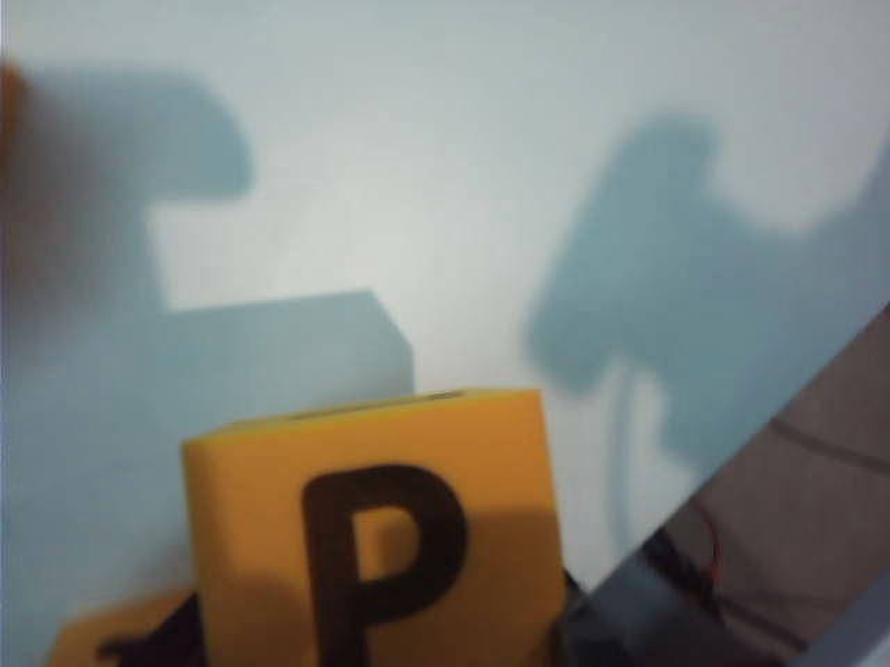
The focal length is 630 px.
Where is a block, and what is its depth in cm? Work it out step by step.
Position in the image: (378, 534)
Opposite edges: (197, 560), (556, 522)
Size in the image = √((556 − 197)² + (560 − 522)²) = 361 px
Real size ≈ 5.0 cm
Depth = focal length × real size ÷ size in the image = 630 × 5.0 ÷ 361 = 8.7 cm
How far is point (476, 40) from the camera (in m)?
0.165
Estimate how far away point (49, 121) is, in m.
0.139
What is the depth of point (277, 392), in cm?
16.4
